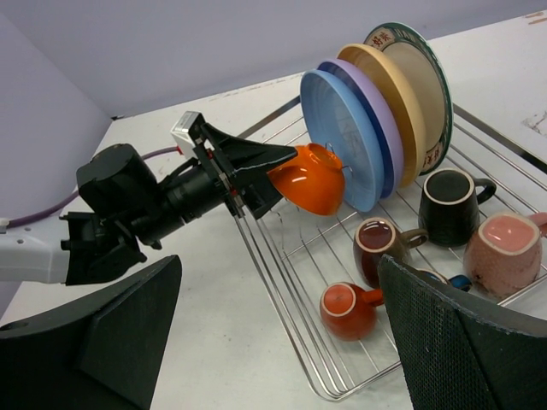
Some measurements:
With the camera held level facing north, which way from centre lies the black mug at x=449, y=217, east or west?
Options: east | west
Answer: east
If the lavender plate at x=377, y=108 is the target, which direction of camera turn would worsen the aim, right or left?
Options: right | left
Answer: left
In standard image coordinates, is the x value of the tan plate at x=386, y=76 less than half the image width?
Options: no | yes
Answer: no
If a horizontal line sweeps up the photo from its bottom edge, which would it touch first, the black mug at x=449, y=217 or the orange mug at x=346, y=307?
Options: the black mug | the orange mug
Answer: the orange mug
Sweeping a vertical line from the image's left edge toward its right, would it reach the orange mug at x=346, y=307 before the black mug at x=449, y=217?
Options: yes | no
Answer: yes
Where should a robot be, right or left of the lavender plate at x=377, y=108, to pull it away from the side edge of the picture it's nearest?
Options: left | right
Answer: left
